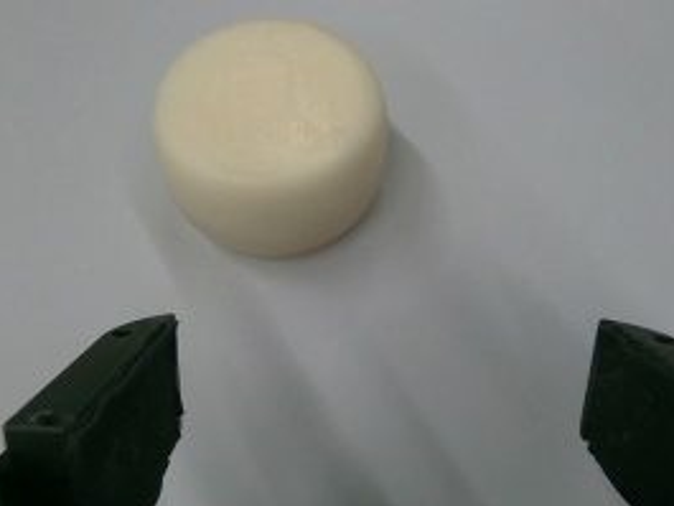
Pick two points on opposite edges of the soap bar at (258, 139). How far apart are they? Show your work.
Actual span: about 6.2 cm
Opposite edges: (156, 139), (387, 139)
Apparent span = 387 - 156 = 231 px
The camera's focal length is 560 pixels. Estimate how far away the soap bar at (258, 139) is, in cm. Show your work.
Depth = focal length * actual span / apparent span = 560 * 6.2 / 231 = 15.0 cm
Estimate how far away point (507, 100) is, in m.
0.186
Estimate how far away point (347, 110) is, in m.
0.145
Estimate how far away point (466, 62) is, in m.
0.193
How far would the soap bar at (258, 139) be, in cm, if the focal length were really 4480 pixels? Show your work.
Depth = focal length * actual span / apparent span = 4480 * 6.2 / 231 = 120.2 cm
